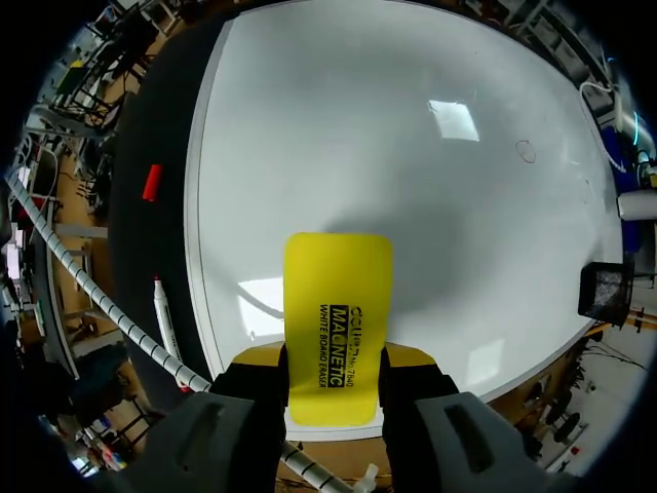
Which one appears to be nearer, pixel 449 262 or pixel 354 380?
pixel 354 380

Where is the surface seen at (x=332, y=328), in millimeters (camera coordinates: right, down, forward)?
(-1, 33, 88)

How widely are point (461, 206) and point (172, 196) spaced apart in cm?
26.2

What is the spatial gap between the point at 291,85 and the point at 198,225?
0.152 m

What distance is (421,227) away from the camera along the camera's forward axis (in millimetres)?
154

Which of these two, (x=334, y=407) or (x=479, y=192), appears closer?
(x=334, y=407)

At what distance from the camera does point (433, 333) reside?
15.4cm

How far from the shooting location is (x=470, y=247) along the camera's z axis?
153 mm

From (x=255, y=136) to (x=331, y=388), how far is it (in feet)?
0.619

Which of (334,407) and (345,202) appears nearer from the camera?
(334,407)

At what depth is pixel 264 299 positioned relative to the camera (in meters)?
0.157

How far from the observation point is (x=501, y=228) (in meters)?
0.153

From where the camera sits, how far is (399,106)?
154 millimetres

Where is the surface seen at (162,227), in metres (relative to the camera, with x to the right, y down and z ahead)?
(-0.169, -0.024, 0.163)

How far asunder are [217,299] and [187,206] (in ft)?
0.284

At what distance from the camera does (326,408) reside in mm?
88

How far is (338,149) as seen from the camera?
0.155 metres

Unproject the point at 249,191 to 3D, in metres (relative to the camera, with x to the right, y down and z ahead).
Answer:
(-0.066, -0.047, 0.157)

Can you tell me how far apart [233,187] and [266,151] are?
0.039m

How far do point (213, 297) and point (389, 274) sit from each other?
14.5 centimetres

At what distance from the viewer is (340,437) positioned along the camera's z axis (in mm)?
157
